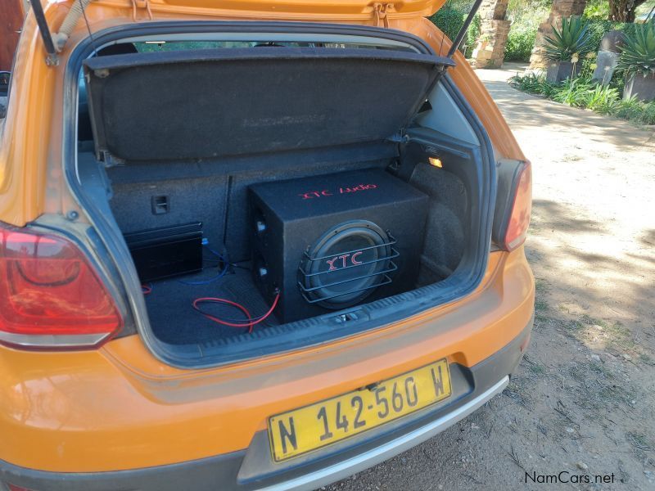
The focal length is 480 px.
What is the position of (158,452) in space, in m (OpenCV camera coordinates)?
(-0.41, 0.50, 1.17)

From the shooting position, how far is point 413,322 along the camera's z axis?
1.58 meters

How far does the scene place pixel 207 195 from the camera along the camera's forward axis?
7.24 feet

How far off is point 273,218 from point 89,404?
997 mm

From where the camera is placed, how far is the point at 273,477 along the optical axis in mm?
1313

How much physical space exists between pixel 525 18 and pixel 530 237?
36.0m

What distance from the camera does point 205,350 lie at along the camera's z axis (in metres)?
1.36

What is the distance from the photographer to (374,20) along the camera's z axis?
1.71m

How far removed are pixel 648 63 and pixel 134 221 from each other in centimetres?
998

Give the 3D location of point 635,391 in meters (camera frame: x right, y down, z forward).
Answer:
(1.55, 0.74, 2.43)

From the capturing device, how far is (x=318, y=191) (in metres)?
2.10

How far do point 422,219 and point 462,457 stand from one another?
1.03 m

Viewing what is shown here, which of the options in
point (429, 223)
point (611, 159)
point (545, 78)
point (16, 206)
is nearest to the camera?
point (16, 206)

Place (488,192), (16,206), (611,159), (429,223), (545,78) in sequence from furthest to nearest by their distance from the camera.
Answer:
1. (545,78)
2. (611,159)
3. (429,223)
4. (488,192)
5. (16,206)

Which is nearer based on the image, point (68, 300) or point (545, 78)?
point (68, 300)

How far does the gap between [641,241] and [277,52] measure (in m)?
3.79

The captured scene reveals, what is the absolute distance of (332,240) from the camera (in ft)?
6.41

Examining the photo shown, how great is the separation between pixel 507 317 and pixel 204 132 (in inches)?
50.6

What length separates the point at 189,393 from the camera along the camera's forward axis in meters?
1.23

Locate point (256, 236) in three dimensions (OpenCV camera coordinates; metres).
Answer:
(-0.33, -0.04, 2.22)

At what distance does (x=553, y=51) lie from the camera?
35.5ft

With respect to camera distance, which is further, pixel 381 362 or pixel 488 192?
pixel 488 192

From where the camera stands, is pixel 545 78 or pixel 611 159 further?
pixel 545 78
